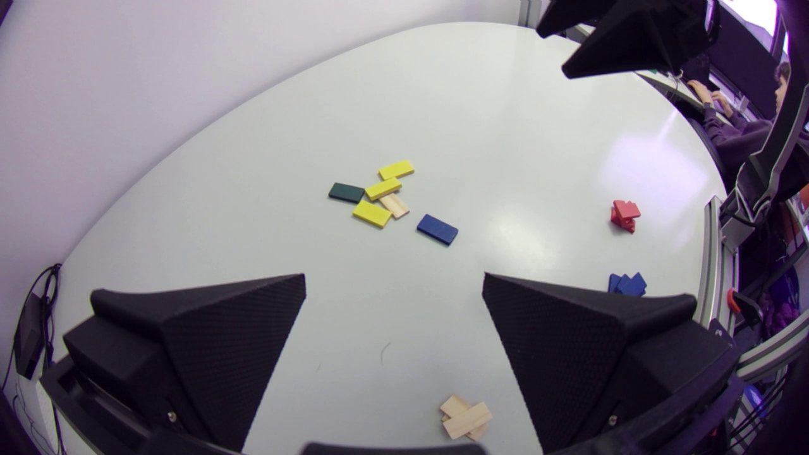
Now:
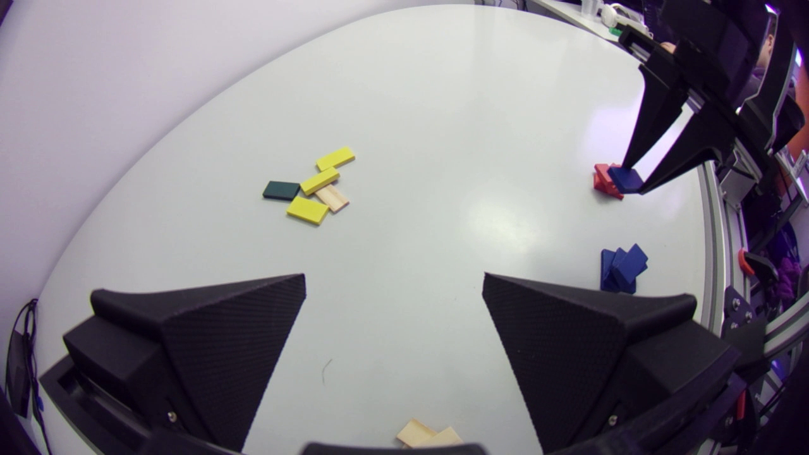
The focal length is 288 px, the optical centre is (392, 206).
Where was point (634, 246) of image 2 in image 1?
[637, 274]
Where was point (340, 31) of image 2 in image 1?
[392, 40]
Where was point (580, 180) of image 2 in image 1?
[599, 211]
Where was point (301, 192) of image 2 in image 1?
[365, 196]
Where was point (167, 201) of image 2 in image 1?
[224, 187]
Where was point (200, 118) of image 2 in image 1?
[255, 109]
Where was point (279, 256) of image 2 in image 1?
[345, 251]
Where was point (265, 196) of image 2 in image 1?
[331, 196]
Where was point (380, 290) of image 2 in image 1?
[434, 288]
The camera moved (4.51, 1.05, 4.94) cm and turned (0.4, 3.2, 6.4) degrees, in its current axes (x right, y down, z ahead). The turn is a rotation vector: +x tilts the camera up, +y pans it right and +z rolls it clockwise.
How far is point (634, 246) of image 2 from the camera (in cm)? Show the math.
In image 1: (637, 274)
Lens distortion: too large to triangulate
Estimated depth ≈ 18.6 cm
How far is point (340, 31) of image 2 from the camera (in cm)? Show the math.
In image 1: (392, 40)
Lens distortion: too large to triangulate
Estimated depth ≈ 62.8 cm
